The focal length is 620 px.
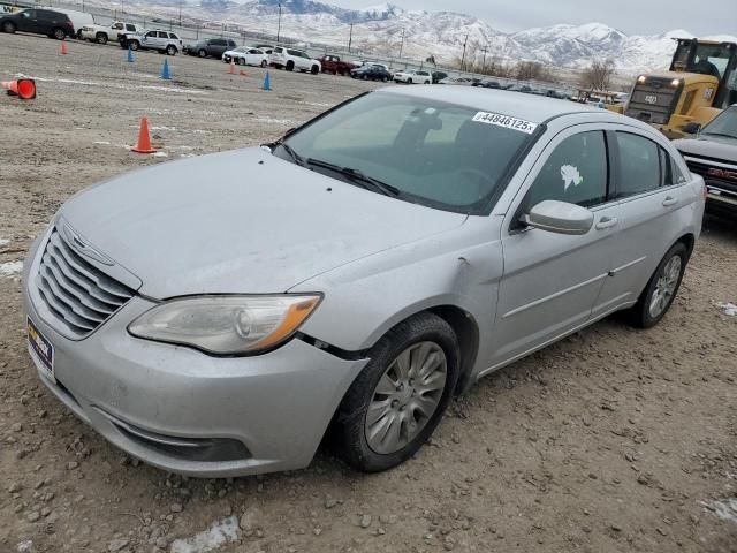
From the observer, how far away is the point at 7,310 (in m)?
3.82

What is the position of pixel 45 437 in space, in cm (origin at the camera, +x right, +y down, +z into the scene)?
(-145, 72, 280)

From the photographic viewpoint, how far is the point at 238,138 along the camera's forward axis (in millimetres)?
10977

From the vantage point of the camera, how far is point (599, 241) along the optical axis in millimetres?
3656

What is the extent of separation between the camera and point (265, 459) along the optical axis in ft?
7.79

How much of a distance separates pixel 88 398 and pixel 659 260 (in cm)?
388

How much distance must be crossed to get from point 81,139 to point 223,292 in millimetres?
8152

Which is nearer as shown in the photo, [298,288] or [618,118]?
[298,288]

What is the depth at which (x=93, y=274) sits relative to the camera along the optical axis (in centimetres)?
247

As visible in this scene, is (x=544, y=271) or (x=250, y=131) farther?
(x=250, y=131)

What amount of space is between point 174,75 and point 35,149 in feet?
52.2

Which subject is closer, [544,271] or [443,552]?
[443,552]

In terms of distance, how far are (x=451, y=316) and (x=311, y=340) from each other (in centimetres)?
85

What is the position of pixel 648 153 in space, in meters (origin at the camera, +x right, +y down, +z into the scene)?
(1.95, -0.85, 4.34)

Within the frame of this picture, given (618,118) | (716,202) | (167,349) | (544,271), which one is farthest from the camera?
(716,202)

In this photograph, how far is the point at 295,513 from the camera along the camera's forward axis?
2.59m

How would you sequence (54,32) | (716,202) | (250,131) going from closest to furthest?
(716,202), (250,131), (54,32)

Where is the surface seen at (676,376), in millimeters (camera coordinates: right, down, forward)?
(2110, 682, 4277)

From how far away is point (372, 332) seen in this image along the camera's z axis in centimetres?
240

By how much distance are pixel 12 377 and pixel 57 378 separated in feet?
3.07

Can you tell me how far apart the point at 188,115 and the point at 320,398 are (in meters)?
11.7

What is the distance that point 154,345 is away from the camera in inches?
87.4

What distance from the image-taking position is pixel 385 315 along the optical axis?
95.9 inches
